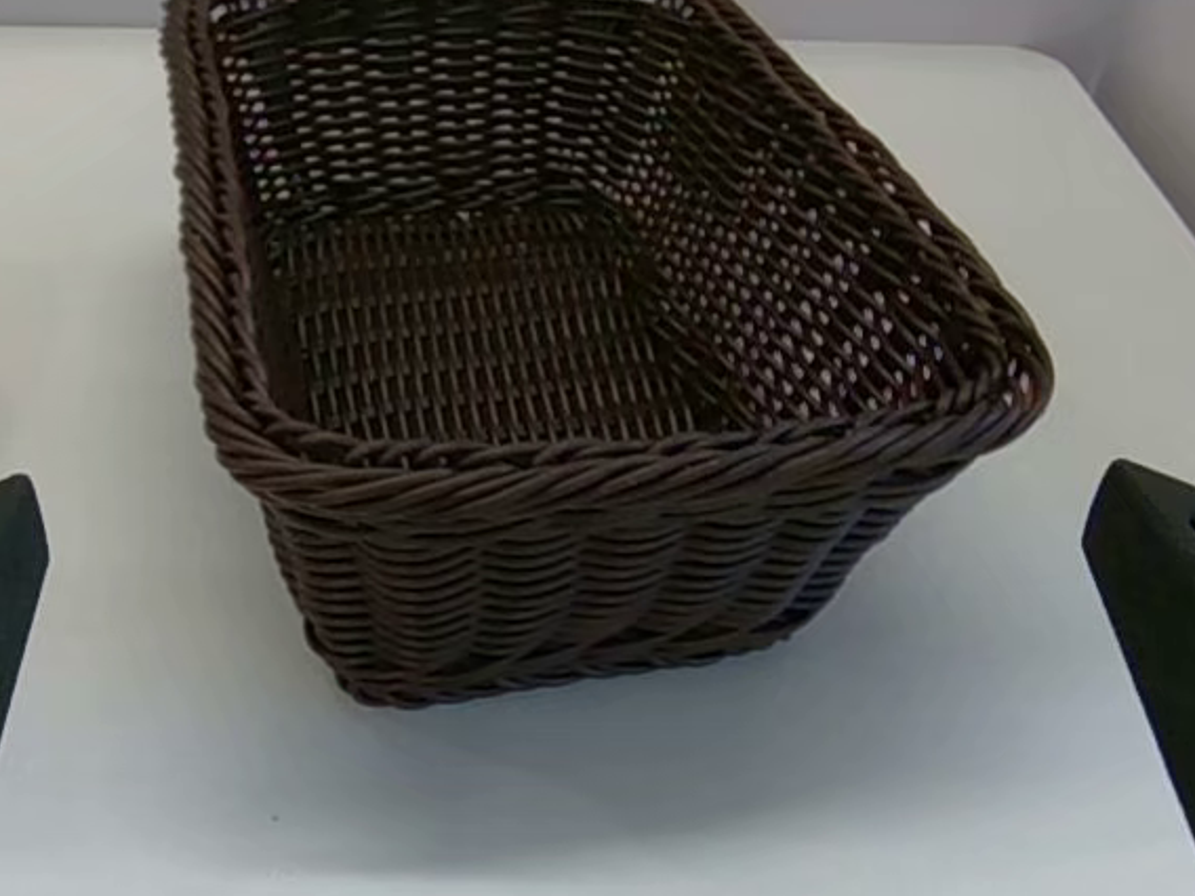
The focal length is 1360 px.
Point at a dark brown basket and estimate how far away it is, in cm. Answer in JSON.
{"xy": [617, 343], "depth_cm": 50.1}
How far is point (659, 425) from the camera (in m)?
0.470
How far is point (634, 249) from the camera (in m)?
0.542
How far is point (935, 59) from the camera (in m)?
0.737
